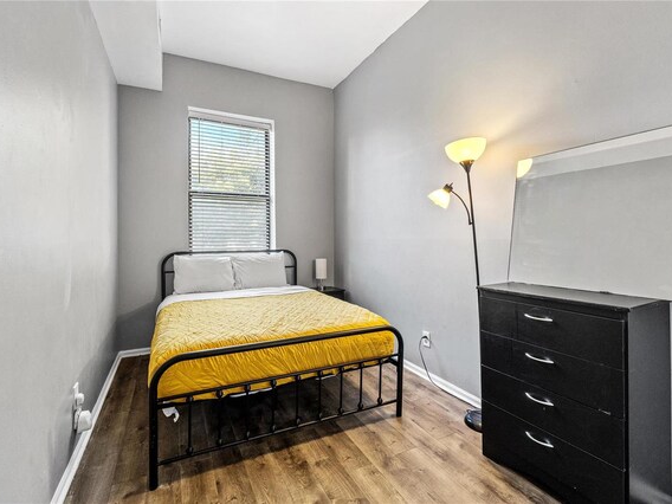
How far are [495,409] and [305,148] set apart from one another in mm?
3353

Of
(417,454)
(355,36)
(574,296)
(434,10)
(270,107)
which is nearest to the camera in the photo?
(574,296)

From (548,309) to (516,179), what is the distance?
0.90m

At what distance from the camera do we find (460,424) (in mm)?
2133

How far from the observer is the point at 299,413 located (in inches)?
86.1

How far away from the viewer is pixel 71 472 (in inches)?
61.5

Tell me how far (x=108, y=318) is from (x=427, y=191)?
279 cm

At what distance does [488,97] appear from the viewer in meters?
2.26

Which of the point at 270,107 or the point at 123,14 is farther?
the point at 270,107

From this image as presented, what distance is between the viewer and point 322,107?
420cm

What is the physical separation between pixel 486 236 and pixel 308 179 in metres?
2.41

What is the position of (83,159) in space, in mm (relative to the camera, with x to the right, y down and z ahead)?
(-1453, -534, 1883)

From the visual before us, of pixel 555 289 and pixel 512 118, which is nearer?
pixel 555 289

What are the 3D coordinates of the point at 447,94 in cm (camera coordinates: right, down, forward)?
(84, -119, 257)

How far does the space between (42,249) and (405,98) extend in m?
2.81

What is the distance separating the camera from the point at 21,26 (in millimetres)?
1107

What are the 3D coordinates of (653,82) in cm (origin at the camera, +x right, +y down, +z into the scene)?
(137, -74, 150)

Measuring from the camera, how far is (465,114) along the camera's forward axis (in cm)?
242

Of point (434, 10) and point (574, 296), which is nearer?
point (574, 296)

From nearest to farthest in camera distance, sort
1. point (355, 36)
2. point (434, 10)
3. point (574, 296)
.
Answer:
point (574, 296), point (434, 10), point (355, 36)

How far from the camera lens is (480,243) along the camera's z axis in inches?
91.1

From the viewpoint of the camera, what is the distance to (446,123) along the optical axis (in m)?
2.58

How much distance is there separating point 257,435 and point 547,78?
8.44 ft
